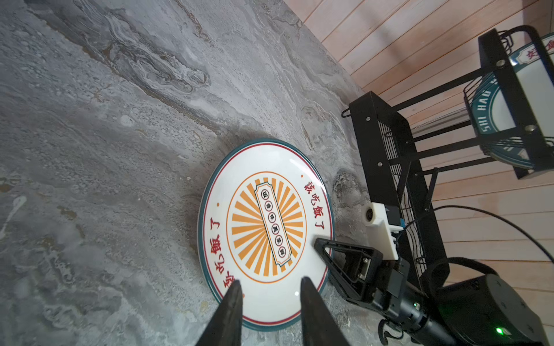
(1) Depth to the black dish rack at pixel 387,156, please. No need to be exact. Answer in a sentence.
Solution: The black dish rack at pixel 387,156 has a depth from the camera of 38 cm.
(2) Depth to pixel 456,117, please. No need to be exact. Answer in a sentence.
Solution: Pixel 456,117 has a depth from the camera of 70 cm.
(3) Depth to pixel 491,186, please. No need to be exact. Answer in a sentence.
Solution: Pixel 491,186 has a depth from the camera of 61 cm.
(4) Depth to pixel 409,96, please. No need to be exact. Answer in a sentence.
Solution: Pixel 409,96 has a depth from the camera of 65 cm.
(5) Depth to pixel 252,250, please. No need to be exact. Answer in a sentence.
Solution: Pixel 252,250 has a depth from the camera of 22 cm.
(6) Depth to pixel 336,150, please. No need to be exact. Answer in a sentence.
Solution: Pixel 336,150 has a depth from the camera of 40 cm.
